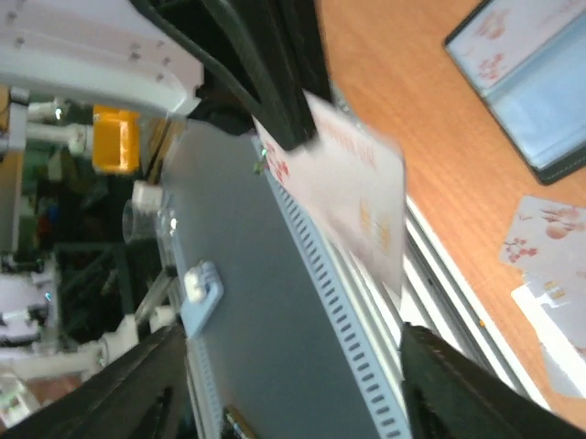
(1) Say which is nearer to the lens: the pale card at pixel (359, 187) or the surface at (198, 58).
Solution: The pale card at pixel (359, 187).
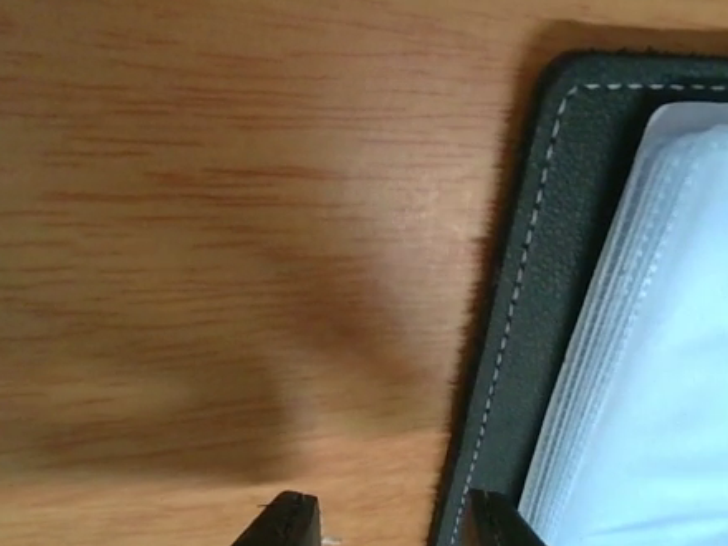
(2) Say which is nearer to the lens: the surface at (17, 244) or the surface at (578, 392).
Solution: The surface at (17, 244).
